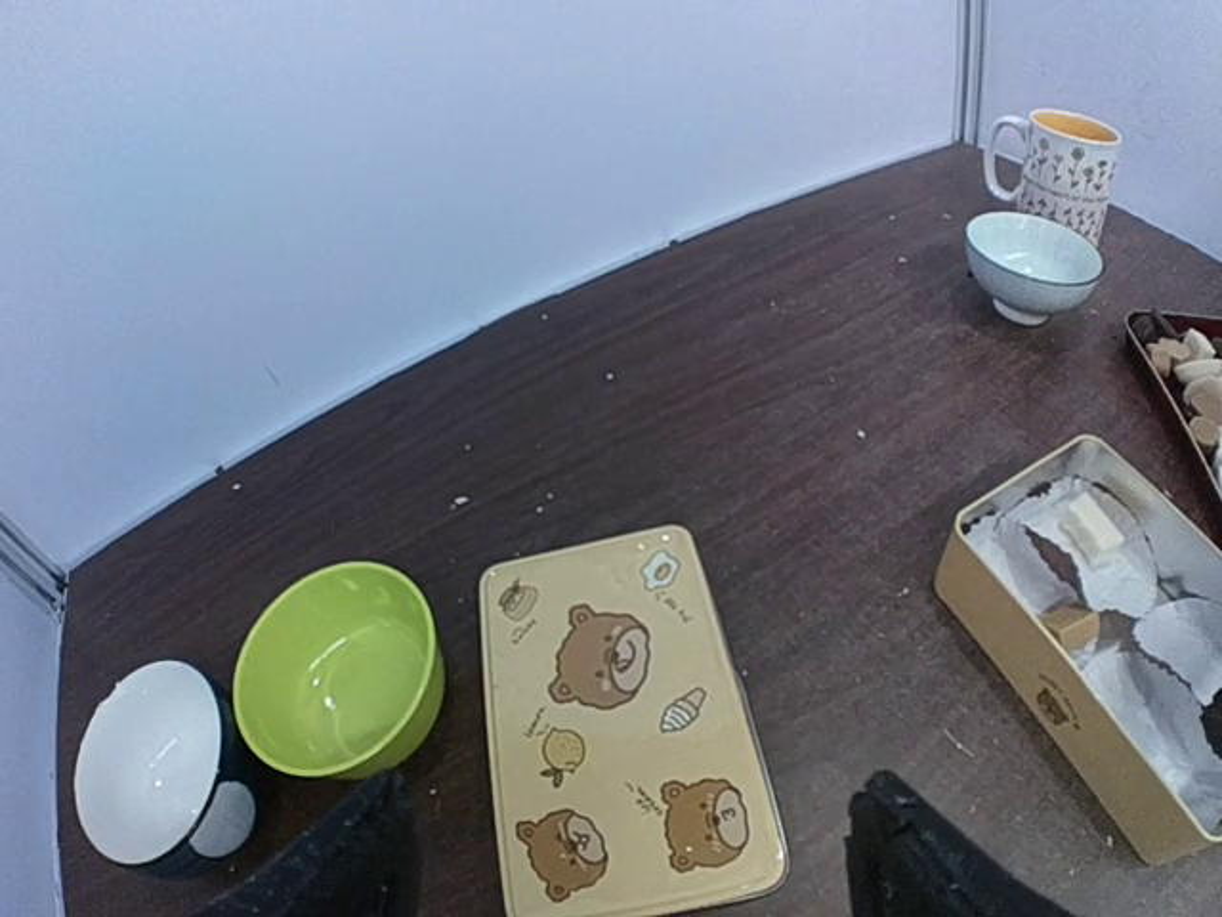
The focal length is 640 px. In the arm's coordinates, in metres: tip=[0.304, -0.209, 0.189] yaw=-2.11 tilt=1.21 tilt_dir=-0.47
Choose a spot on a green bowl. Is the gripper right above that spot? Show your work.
Green bowl: pixel (337, 679)
Where the gripper would land: (709, 915)
Error right in the image ≈ -0.188 m
Error up in the image ≈ 0.110 m
Image right, in the arm's axes = (cos(yaw), sin(yaw)) = (cos(-2.11), sin(-2.11)) = (-0.513, -0.858)
Image up, in the arm's axes = (-sin(yaw), cos(yaw)) = (0.858, -0.513)
Move = error right * image right + error up * image up = -0.188 * (-0.513, -0.858) + 0.110 * (0.858, -0.513) = (0.191, 0.105) m
Goal = tip + move = (0.304, -0.209) + (0.191, 0.105) = (0.495, -0.104) m
Distance to move = sqrt(0.191^2 + 0.105^2) = 0.218 m
Lined up (within 0.02 m)? 0.218 >= 0.02, so no
